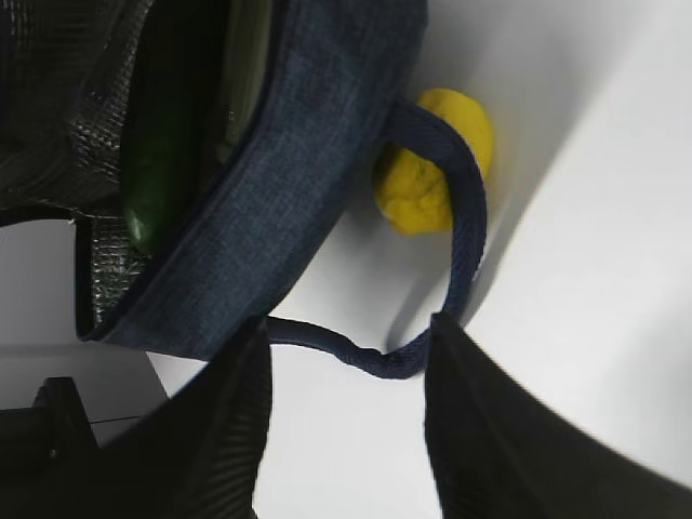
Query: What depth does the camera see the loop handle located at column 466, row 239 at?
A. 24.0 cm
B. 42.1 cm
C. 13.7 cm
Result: A
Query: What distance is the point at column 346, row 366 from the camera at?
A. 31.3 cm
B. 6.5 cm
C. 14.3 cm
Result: A
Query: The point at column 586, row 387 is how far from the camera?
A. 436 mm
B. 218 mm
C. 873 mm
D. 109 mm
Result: B
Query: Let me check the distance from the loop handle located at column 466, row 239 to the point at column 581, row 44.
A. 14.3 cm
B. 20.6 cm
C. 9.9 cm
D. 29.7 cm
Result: C
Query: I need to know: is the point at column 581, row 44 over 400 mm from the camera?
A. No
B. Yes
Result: A
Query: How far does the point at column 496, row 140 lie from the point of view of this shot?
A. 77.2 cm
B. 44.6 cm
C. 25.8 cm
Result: C
